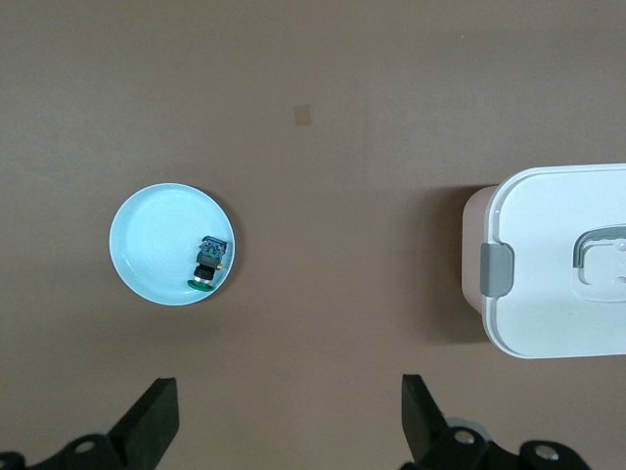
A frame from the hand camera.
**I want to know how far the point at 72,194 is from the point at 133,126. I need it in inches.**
5.4 inches

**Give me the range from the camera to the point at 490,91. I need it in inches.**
22.3 inches

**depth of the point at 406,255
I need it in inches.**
23.4 inches

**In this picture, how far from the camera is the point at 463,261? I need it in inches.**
22.7 inches

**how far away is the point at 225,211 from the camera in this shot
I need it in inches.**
22.7 inches

